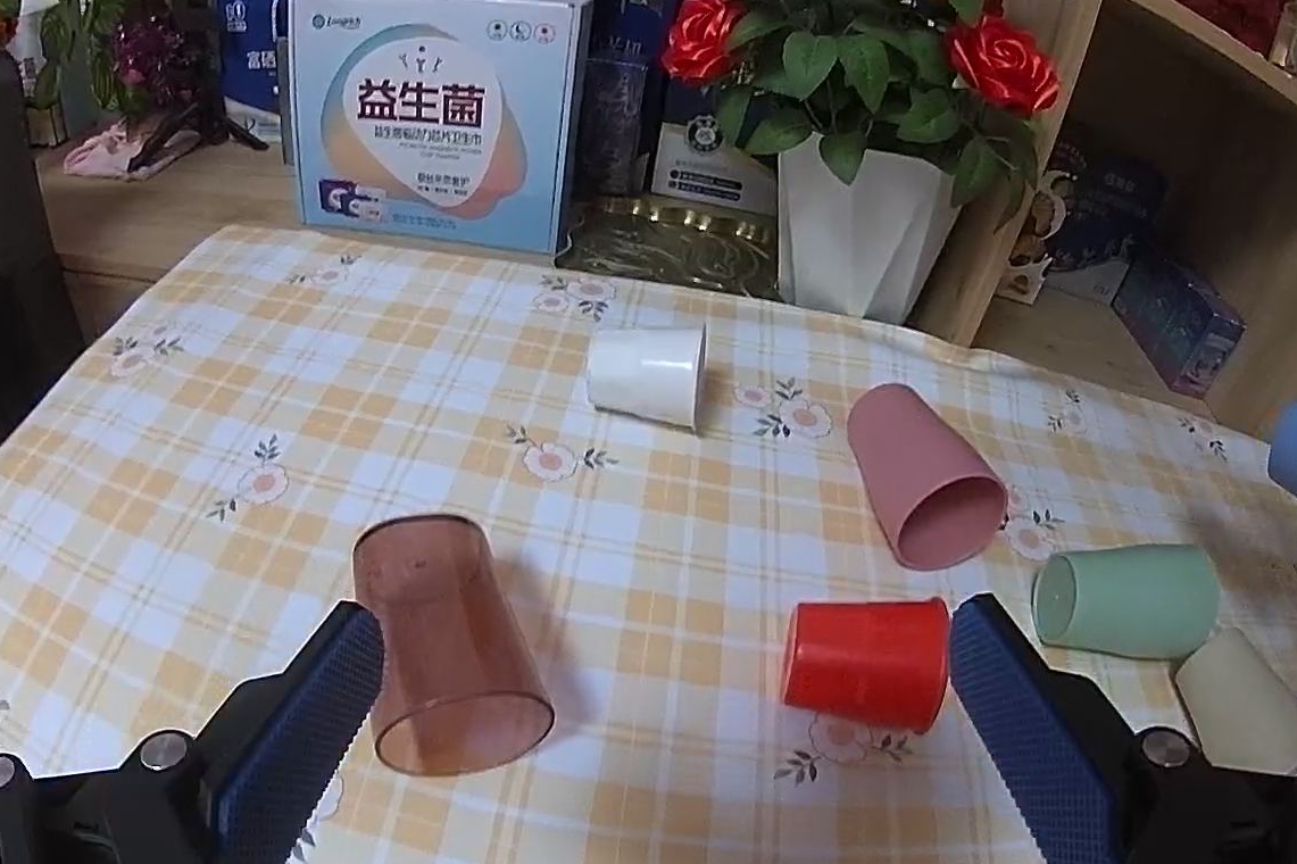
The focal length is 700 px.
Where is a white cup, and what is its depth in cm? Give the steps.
Location: (643, 372)
Edges: (587, 365), (701, 379)
Apparent span = sqrt((701 - 587)^2 + (379 - 365)^2) = 115 px
Actual span ≈ 7.0 cm
Depth = focal length * actual span / apparent span = 700 * 7.0 / 115 = 42.6 cm
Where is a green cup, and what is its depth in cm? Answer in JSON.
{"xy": [1142, 598], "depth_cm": 31.6}
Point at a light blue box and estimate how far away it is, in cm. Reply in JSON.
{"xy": [435, 105], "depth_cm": 56.1}
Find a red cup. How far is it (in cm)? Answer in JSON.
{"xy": [871, 659], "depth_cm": 27.5}
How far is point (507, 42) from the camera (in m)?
0.52
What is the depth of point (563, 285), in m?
0.56
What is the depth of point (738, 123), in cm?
47.1
